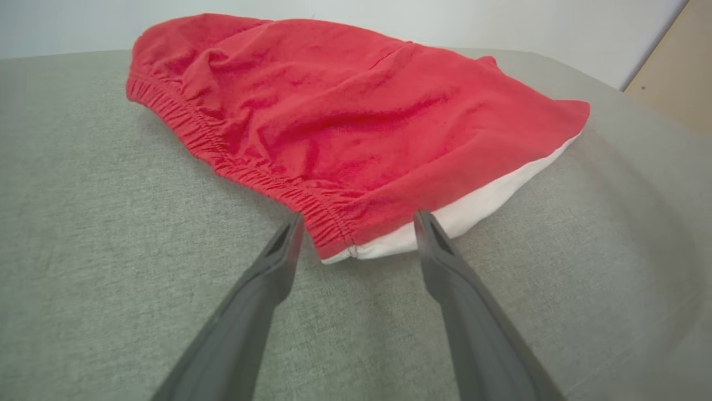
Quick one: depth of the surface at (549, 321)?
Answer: ~15.0cm.
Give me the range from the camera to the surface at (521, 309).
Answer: ~15.2cm.
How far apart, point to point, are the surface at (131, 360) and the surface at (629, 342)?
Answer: ~26.1cm.
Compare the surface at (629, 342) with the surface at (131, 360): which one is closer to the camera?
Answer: The surface at (131, 360).
